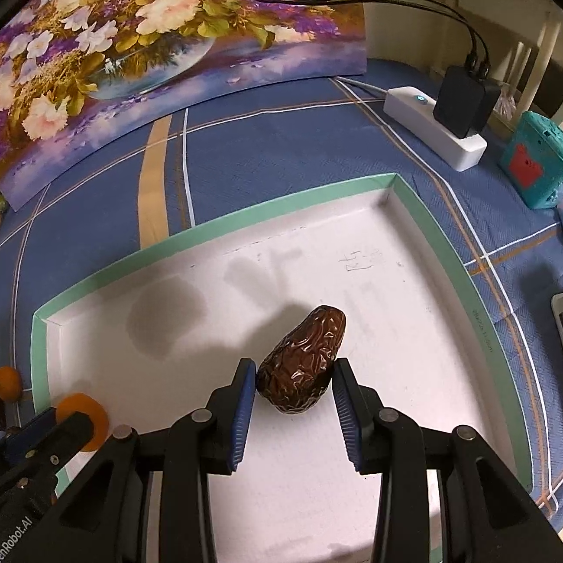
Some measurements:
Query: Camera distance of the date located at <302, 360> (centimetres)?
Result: 11 cm
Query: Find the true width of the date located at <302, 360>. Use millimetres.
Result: 28 mm
